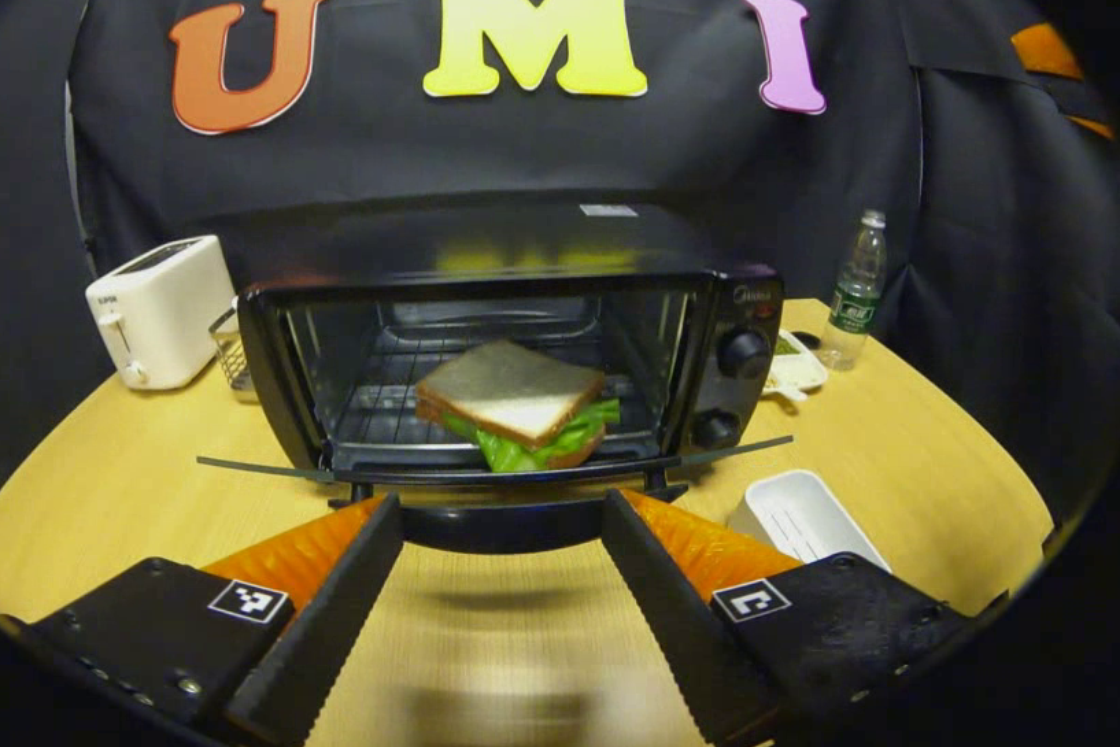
Question: Tell me if the sandwich at column 510, row 396 would slide into a 6.3 cm opening without touching the sides. Reply YES or NO.
Answer: NO.

Question: What's the camera's distance to the white divided dish at column 791, row 513? Report lengths in centimeters.
Answer: ~24.0 cm.

